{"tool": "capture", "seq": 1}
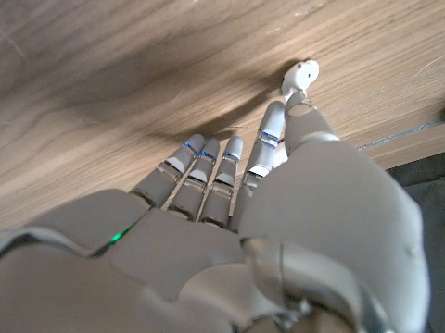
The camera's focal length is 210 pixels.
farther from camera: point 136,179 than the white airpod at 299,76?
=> yep
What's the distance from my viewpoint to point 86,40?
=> 103 millimeters
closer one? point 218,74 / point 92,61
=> point 92,61
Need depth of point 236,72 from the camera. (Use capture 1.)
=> 135 millimeters
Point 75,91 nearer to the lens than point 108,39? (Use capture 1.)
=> nope
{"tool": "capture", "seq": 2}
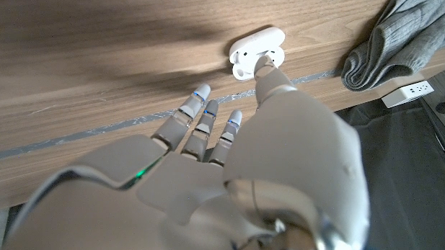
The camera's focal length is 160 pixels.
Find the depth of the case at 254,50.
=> 167 millimeters
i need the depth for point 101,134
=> 254 millimeters
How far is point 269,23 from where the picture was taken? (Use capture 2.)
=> 165 millimeters
